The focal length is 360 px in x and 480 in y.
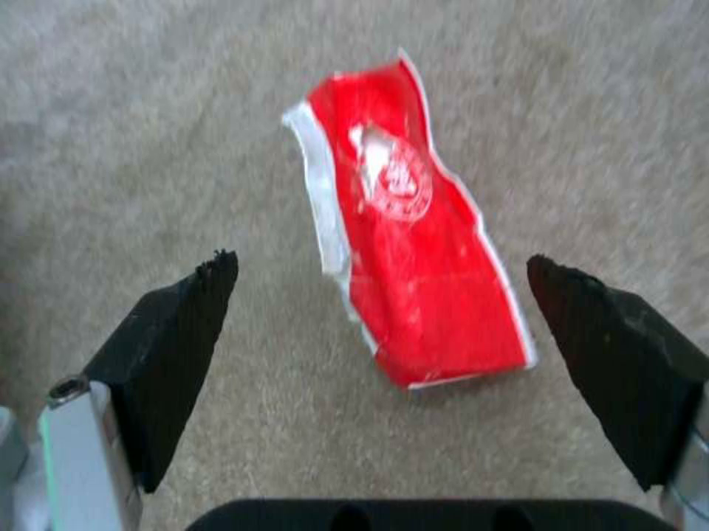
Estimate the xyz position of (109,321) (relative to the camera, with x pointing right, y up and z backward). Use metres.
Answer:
(-0.154, -0.025, -0.223)

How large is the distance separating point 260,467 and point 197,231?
0.122 metres

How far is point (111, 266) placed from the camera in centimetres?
23.7

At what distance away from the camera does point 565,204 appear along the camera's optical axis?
0.207 metres

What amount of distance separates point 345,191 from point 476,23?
6.85 inches

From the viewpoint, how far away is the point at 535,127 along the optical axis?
226 mm

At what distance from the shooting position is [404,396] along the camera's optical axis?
0.187 m

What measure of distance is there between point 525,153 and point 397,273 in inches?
4.70

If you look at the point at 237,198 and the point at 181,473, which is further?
the point at 237,198

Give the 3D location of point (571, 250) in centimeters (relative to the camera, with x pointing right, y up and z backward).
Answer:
(12.1, 0.7, -19.8)

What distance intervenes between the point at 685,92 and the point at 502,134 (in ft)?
0.365

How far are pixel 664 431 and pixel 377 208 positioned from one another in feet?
0.399

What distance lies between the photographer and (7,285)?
242 millimetres

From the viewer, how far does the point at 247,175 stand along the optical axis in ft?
0.802

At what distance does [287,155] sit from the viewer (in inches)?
9.66

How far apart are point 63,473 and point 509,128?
24.3 centimetres

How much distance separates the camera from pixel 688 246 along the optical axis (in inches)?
7.48

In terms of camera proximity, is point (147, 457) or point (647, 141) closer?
point (147, 457)

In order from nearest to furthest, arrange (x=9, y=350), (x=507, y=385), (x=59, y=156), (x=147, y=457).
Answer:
(x=147, y=457) < (x=507, y=385) < (x=9, y=350) < (x=59, y=156)

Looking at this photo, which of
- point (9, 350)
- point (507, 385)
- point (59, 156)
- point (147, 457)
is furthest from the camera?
point (59, 156)

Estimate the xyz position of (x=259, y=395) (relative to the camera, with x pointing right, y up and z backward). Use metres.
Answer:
(-0.052, -0.053, -0.197)

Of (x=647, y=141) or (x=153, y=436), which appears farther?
(x=647, y=141)

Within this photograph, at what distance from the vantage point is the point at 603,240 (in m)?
0.197
